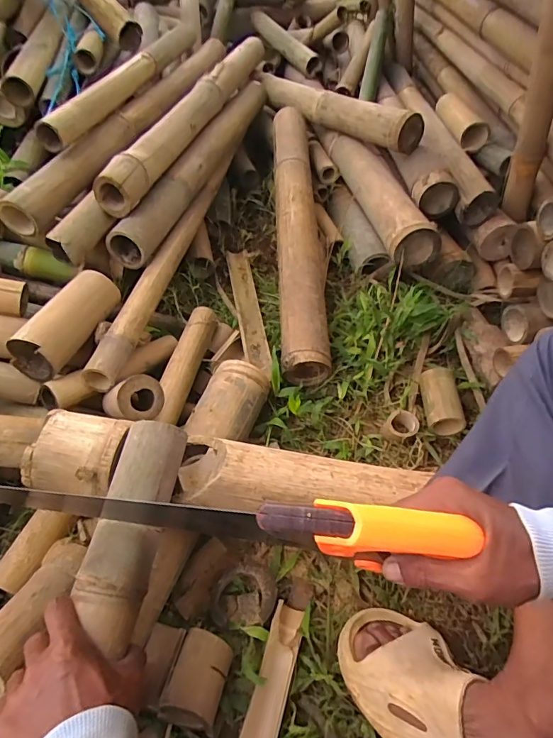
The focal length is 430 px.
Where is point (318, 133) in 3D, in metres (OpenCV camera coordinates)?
(0.115, -0.641, 1.178)

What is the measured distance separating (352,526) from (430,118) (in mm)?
1091

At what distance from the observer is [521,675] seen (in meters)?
0.370

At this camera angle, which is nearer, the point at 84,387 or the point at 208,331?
the point at 84,387

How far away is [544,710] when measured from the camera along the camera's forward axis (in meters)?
0.349

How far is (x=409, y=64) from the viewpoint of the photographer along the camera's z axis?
5.148ft

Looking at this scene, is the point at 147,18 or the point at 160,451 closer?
the point at 160,451

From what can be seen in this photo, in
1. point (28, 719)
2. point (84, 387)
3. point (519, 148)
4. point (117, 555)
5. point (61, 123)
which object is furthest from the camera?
point (519, 148)

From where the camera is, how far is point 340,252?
948 millimetres

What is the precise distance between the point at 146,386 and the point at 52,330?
0.152m

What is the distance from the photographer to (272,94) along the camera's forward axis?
1.193 metres

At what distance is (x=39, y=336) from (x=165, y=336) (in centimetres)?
21.2

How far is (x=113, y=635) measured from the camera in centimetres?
35.9

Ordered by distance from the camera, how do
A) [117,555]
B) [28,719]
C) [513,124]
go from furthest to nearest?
[513,124] > [117,555] > [28,719]

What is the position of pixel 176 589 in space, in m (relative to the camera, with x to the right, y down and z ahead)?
(-0.119, 0.263, 0.517)

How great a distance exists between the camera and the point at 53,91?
0.931 m

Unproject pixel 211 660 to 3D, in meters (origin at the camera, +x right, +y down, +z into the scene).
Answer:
(-0.067, 0.301, 0.446)

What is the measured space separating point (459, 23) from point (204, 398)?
3.926 feet

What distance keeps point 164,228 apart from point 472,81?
0.948 m

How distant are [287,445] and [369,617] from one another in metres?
0.250

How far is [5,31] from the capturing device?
100.3 cm

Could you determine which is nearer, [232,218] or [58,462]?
[58,462]

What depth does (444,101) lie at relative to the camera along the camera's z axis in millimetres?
1077
